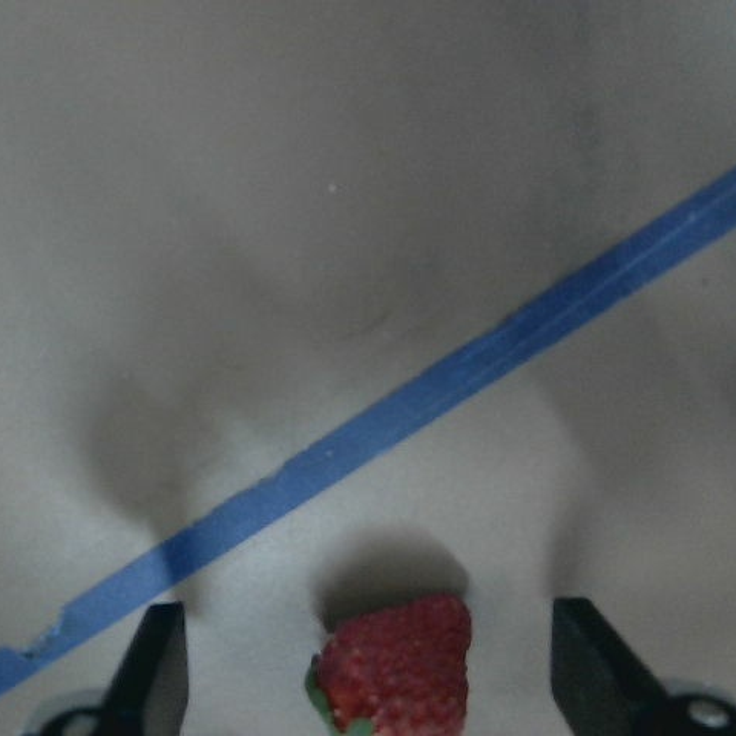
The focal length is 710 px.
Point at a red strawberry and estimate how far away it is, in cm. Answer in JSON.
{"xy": [390, 673], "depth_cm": 13.1}
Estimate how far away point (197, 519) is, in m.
0.146
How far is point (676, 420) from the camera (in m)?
0.141
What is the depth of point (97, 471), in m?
0.141
